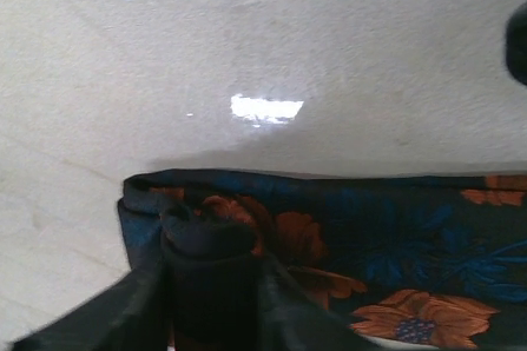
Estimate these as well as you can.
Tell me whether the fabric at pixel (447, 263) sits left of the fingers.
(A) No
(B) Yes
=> (A) No
